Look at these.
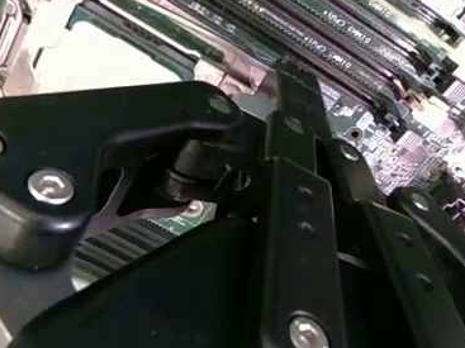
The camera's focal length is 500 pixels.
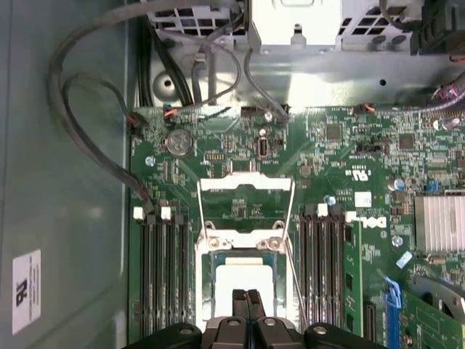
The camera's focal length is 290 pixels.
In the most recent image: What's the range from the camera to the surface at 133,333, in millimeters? 221
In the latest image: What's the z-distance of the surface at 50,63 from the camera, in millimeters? 133
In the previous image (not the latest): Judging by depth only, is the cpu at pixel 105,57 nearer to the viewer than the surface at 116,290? no
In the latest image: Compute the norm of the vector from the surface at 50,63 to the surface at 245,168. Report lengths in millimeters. 142
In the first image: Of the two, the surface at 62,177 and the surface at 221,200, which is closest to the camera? surface at 62,177
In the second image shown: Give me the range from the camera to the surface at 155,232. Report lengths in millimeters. 222
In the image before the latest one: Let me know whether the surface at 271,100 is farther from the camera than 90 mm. yes
